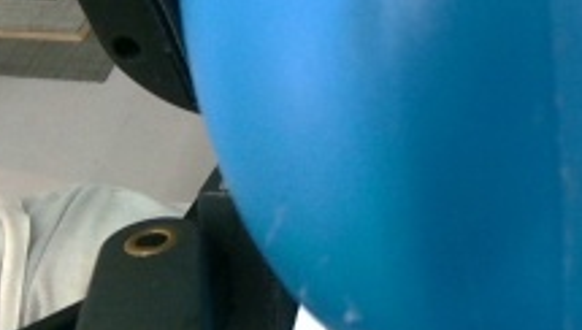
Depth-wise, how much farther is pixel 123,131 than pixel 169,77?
Something like 3.8 ft.
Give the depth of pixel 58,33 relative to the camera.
Roughly 4.6 ft from the viewpoint.
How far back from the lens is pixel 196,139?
3.9 ft.
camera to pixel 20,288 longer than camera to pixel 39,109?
No.
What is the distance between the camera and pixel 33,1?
4.9 ft, roughly.
